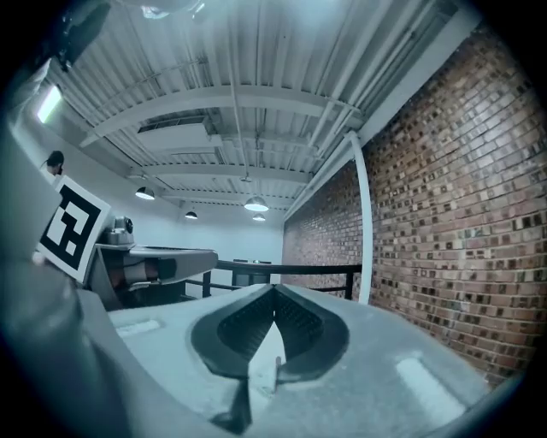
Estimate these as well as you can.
Need depth of point 215,138 from the camera.
Answer: around 1.71 metres
Based on this photo, what's the distance between point 254,108 and point 369,278?
Answer: around 2.51 metres
Between point 224,195 and point 254,108, which is at greater depth?
Answer: point 224,195
How far is point 358,293 to point 375,139?
Answer: around 1.77 metres
